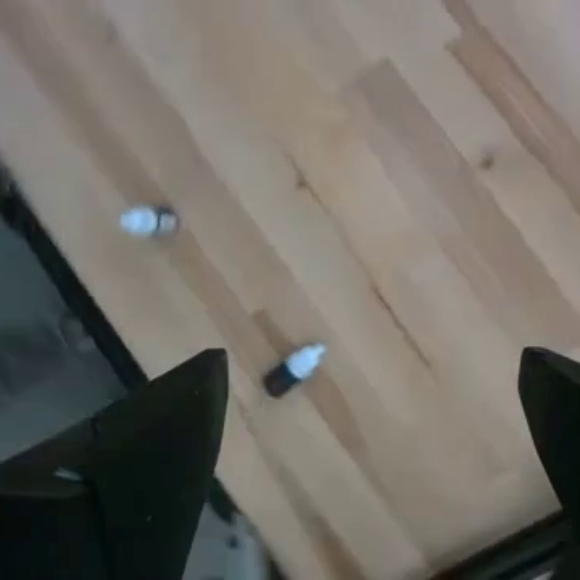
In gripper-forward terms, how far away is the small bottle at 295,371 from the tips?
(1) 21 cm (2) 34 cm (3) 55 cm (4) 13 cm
(1) 21 cm
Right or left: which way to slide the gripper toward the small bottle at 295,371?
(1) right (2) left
(2) left
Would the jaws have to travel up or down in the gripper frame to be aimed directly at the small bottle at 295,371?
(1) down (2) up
(1) down
